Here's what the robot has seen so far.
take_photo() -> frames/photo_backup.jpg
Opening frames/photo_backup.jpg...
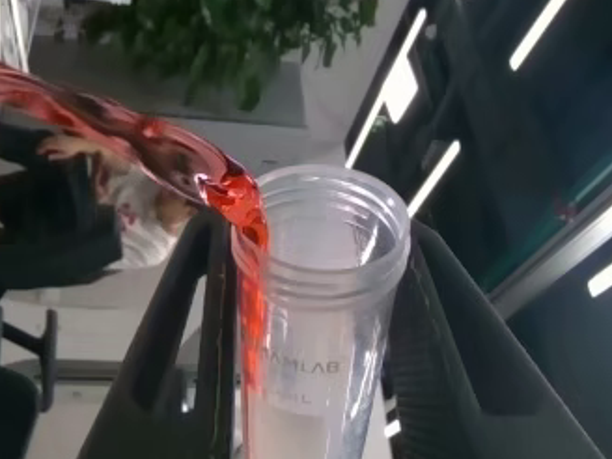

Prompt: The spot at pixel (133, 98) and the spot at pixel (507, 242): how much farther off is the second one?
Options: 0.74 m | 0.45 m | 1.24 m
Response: 1.24 m

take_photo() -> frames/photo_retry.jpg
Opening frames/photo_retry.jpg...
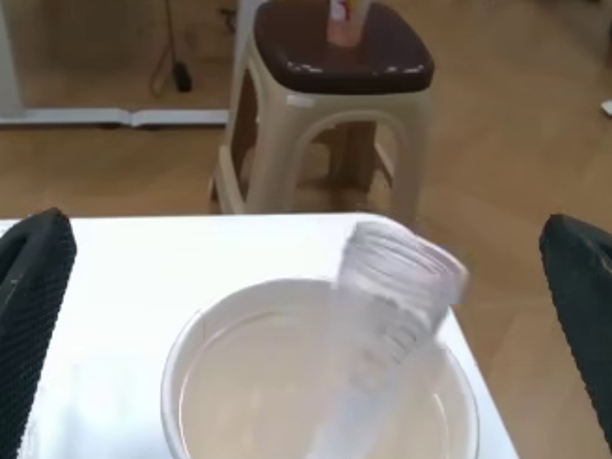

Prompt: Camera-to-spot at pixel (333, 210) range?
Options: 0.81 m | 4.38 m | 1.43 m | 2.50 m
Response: 1.43 m

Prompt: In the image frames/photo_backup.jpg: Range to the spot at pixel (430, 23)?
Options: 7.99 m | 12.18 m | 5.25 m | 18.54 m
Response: 5.25 m

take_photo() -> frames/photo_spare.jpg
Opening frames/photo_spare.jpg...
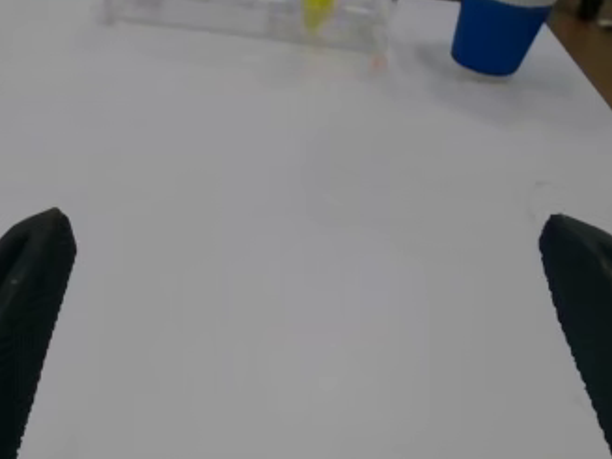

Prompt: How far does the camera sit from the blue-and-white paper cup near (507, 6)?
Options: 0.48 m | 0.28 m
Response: 0.48 m

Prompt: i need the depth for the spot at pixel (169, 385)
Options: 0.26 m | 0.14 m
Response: 0.26 m

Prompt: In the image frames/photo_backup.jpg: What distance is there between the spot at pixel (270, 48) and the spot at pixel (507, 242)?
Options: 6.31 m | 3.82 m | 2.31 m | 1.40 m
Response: 2.31 m

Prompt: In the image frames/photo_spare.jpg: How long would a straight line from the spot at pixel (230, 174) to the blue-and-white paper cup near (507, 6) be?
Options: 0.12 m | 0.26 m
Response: 0.26 m

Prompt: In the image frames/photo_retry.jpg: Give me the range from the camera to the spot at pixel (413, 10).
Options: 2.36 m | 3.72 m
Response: 2.36 m

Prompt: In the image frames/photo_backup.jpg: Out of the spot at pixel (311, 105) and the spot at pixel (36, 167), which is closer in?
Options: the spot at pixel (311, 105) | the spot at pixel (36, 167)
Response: the spot at pixel (36, 167)

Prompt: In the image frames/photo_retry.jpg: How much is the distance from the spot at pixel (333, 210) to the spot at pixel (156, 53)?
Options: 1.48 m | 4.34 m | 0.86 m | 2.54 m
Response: 0.86 m

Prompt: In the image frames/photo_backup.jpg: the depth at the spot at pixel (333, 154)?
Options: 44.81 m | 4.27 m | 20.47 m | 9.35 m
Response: 4.27 m

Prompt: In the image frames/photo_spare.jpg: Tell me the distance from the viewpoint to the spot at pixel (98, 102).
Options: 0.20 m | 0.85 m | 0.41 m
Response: 0.41 m

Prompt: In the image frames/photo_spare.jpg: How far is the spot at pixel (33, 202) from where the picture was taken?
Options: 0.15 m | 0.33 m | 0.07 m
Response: 0.33 m

